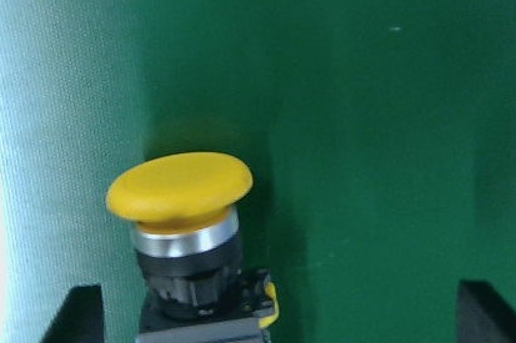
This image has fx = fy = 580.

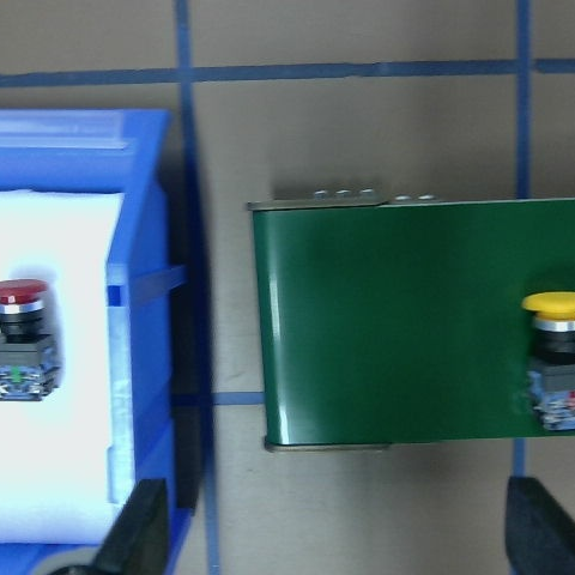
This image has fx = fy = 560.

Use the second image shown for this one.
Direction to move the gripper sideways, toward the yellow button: right.
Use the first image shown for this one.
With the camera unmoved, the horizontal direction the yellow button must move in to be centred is right.
